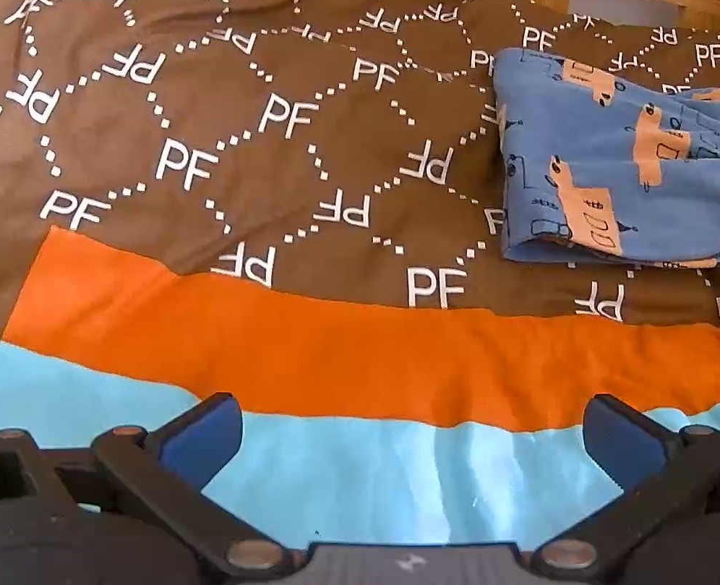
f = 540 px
In terms of distance to the camera, between pixel 196,314 and pixel 700,322 the larger belongs to pixel 700,322.
The distance between the lens and pixel 118,111 is 11.2 inches.
The camera sees pixel 686,280 at a depth of 12.9 inches.
The depth of pixel 620,458 is 4.3 inches.
The distance between the lens and pixel 504,101 is 14.6 inches.
From the lens, pixel 541,393 is about 10.6 inches away.
